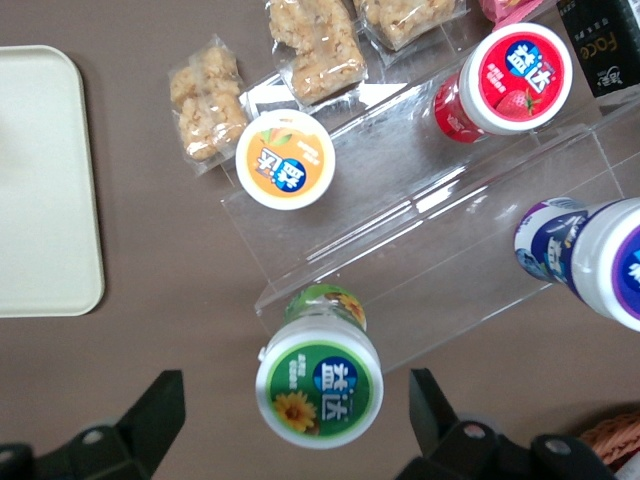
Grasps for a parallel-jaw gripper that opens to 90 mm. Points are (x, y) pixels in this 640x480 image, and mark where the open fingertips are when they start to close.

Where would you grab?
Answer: [[261, 218], [323, 108]]

